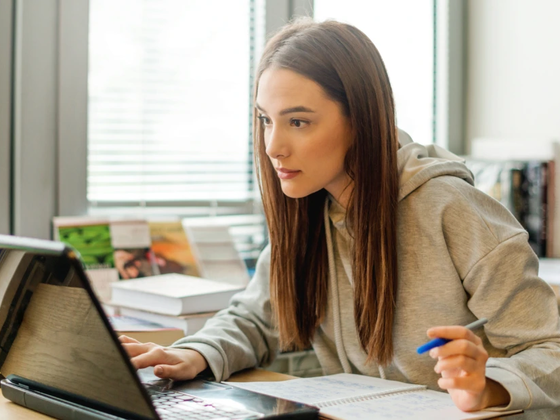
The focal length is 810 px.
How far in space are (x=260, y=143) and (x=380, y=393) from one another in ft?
1.70

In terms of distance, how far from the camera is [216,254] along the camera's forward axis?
6.62 ft

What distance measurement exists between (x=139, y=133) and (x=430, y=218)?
0.99 meters

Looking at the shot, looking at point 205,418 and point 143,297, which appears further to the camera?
point 143,297

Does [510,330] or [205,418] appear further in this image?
[510,330]

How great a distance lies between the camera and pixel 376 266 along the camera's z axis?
4.23 feet

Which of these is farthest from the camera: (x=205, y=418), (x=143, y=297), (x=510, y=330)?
(x=143, y=297)

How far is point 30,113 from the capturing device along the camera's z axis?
72.4 inches

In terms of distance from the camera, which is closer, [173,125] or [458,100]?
[173,125]

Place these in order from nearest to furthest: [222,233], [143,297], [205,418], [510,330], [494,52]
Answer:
[205,418]
[510,330]
[143,297]
[222,233]
[494,52]

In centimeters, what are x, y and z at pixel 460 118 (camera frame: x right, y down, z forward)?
(60, -31, 270)

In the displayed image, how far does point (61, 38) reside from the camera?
1.87 metres

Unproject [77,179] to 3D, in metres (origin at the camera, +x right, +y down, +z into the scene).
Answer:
(-0.48, -0.07, 1.93)

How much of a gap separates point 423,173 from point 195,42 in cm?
102

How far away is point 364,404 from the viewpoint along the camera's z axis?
1.02m

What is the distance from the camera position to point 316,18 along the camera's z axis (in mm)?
2354

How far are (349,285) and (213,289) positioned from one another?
0.37 meters

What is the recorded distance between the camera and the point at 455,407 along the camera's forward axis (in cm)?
101

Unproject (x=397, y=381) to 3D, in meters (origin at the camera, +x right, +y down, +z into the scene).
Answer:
(0.18, 0.26, 1.21)

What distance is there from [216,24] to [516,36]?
99cm

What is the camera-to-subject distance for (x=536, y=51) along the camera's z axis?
2474 millimetres

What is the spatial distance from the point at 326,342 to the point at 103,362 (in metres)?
0.63

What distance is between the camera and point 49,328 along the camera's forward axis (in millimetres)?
941
